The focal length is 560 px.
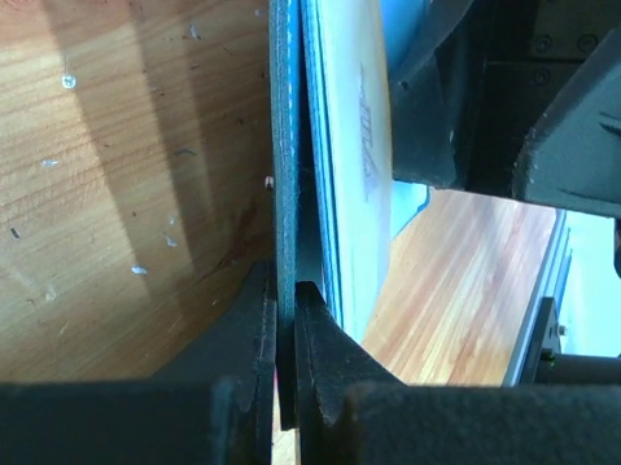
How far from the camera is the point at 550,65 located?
197 mm

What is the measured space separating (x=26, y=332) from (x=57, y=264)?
0.51 inches

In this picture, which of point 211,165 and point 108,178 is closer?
point 108,178

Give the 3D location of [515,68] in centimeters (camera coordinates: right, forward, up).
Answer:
(7.4, 20.4, 6.0)

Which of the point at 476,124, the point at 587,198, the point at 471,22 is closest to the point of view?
the point at 587,198

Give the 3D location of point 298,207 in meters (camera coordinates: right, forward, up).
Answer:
(-0.003, 0.117, 0.005)

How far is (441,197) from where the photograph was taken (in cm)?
28.7

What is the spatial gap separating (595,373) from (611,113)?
13.69 inches

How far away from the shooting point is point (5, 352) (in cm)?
9.2

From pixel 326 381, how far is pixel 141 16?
88 millimetres

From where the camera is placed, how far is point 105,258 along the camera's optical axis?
110 millimetres

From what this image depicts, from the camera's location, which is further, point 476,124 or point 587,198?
point 476,124

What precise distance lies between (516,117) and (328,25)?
0.386 ft

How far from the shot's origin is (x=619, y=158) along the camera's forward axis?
15.4 cm

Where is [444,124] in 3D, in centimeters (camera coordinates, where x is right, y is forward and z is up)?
(4.4, 18.5, 3.6)

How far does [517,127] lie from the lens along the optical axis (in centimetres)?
20.3

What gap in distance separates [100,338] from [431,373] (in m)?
0.19

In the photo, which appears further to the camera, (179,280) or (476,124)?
(476,124)

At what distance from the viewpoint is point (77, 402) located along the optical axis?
3.4 centimetres

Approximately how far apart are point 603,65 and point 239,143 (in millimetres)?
94

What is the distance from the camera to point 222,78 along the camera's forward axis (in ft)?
0.47

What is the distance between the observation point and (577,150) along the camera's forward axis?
0.444 ft

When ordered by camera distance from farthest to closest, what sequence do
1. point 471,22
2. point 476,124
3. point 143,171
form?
point 476,124, point 471,22, point 143,171
